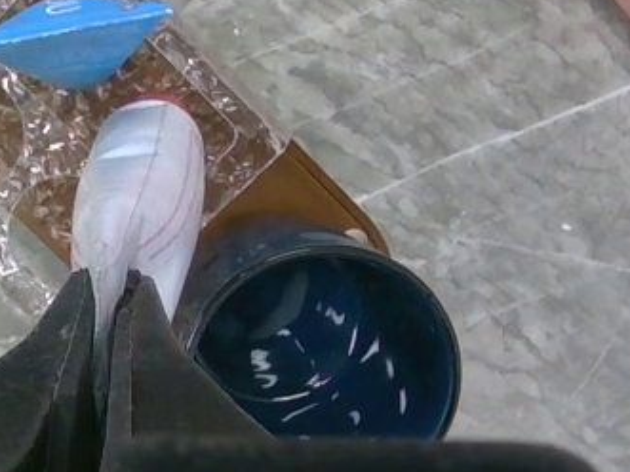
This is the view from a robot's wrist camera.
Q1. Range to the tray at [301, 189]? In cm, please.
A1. 34.4 centimetres, roughly.

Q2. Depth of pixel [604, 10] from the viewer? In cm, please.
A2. The depth is 38.8 centimetres.

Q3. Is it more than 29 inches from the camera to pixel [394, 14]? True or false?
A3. false

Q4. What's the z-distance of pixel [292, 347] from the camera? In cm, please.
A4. Approximately 34.6 centimetres.

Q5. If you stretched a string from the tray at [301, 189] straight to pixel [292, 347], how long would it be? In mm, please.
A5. About 65 millimetres, straight-line.

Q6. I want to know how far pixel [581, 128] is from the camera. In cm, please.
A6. Its depth is about 39.6 centimetres.

